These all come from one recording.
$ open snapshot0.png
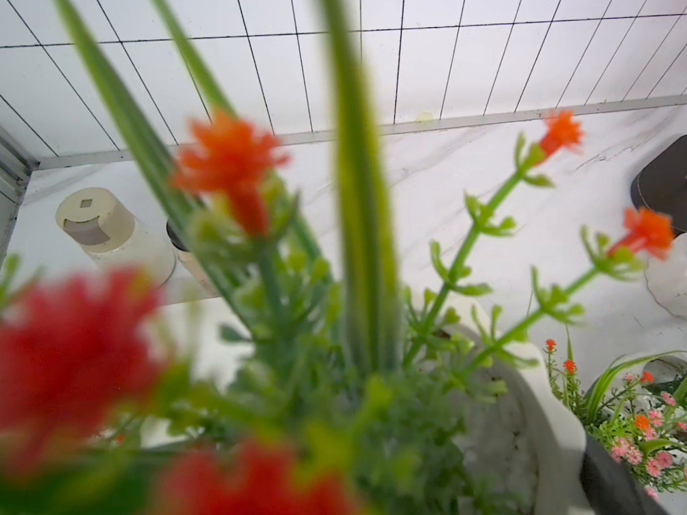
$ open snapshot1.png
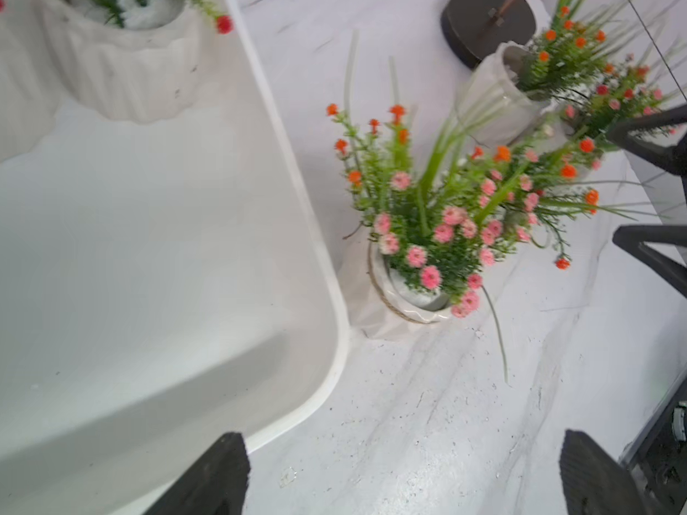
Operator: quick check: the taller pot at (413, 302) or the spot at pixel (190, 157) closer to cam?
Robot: the taller pot at (413, 302)
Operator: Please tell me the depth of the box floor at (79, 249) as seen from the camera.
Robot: ~26.7 cm
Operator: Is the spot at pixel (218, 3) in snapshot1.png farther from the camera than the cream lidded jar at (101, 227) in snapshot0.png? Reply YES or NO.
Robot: NO
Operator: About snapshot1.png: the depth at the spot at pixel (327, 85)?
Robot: ~38.1 cm
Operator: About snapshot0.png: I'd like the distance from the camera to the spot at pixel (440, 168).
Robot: ~50.9 cm
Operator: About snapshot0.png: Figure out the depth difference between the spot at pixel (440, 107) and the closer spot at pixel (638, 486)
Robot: ~49.4 cm
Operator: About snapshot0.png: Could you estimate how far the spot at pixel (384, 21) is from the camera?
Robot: ~44.2 cm
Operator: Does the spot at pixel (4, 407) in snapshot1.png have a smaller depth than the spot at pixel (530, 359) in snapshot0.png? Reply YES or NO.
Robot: NO
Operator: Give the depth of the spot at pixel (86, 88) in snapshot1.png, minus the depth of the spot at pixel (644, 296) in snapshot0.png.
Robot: -14.2 cm
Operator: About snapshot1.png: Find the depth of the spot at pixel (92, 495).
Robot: ~23.7 cm
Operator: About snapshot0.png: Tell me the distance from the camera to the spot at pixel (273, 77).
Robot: ~49.5 cm
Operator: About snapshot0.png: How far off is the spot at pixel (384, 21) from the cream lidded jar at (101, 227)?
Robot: ~36.8 cm
